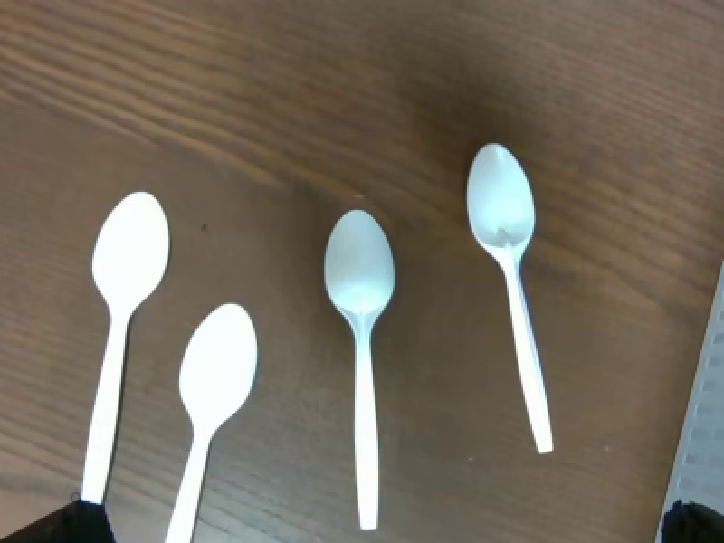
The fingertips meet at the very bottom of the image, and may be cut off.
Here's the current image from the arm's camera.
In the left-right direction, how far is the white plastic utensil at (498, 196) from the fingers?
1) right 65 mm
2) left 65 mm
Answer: 1
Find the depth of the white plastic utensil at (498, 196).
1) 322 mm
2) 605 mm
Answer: 1
